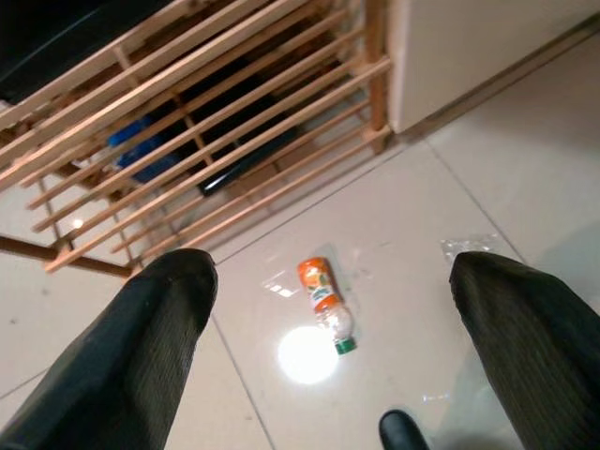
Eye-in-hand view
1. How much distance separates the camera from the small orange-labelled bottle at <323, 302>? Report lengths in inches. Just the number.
27.3
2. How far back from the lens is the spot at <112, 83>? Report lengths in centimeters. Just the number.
38.7
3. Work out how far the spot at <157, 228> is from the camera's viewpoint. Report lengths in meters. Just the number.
0.811
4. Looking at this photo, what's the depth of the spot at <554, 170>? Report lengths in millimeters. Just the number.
811
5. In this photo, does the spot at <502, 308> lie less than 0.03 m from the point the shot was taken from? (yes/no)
no
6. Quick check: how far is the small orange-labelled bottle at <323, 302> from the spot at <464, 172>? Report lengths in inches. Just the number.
15.8
